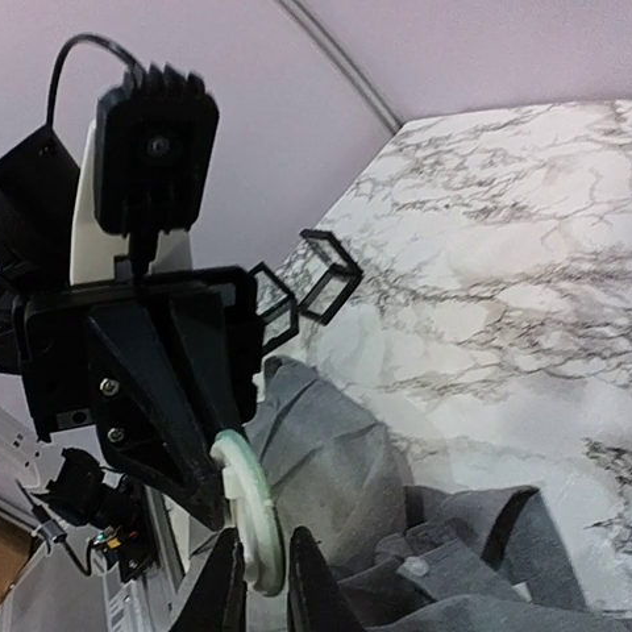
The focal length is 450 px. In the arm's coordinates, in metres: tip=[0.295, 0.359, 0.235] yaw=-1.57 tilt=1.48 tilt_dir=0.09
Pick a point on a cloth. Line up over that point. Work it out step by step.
Cloth: pixel (421, 558)
Where the gripper would land: (447, 619)
Gap right in the picture ≈ -0.014 m
Gap up in the picture ≈ 0.042 m
Picture right, in the arm's axes = (cos(yaw), sin(yaw)) = (cos(-1.57), sin(-1.57)) = (0.001, -1.000)
Picture up, in the arm's axes = (-sin(yaw), cos(yaw)) = (1.000, 0.001)
Move = gap right × picture right + gap up × picture up = -0.014 × (0.001, -1.000) + 0.042 × (1.000, 0.001) = (0.042, 0.014) m
Goal = tip + move = (0.295, 0.359) + (0.042, 0.014) = (0.337, 0.373) m
Distance to move = √(0.042² + 0.014²) = 0.044 m
Lined up to begin with (within 0.02 m)? 0.044 ≥ 0.02, so no
